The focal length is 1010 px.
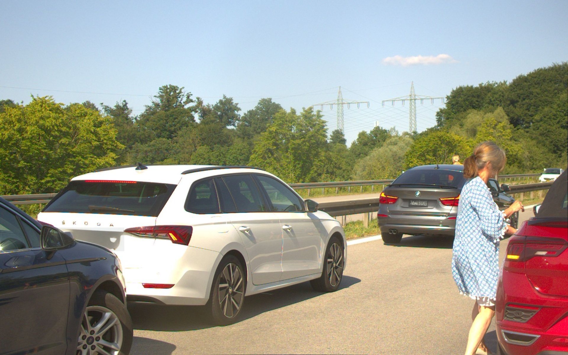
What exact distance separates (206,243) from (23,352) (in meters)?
3.33

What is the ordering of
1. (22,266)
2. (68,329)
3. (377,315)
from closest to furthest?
(22,266), (68,329), (377,315)

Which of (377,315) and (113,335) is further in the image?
(377,315)

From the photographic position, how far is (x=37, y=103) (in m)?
49.2

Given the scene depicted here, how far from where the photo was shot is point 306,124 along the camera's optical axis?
247ft

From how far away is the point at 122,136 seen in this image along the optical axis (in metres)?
47.7

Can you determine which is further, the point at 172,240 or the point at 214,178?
the point at 214,178

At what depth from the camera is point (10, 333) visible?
5.42 m

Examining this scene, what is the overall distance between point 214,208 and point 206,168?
2.56ft

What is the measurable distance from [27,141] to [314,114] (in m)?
32.4

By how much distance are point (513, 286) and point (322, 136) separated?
6950 cm

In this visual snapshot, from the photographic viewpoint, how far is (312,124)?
7551 cm

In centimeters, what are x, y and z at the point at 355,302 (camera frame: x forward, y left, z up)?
(1109, -81, -139)

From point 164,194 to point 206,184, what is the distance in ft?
2.99

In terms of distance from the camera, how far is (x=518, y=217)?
278 inches

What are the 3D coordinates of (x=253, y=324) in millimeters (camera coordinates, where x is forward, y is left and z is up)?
(9479, 268, -1396)

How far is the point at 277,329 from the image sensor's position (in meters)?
9.27

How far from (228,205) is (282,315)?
53.1 inches

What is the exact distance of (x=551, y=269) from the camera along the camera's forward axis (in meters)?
6.03

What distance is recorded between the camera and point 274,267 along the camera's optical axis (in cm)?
1001

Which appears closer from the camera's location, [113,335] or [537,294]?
[537,294]

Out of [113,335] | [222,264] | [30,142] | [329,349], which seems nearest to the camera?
[113,335]

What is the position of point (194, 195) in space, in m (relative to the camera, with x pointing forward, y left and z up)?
(9.04, 0.78, -0.19)
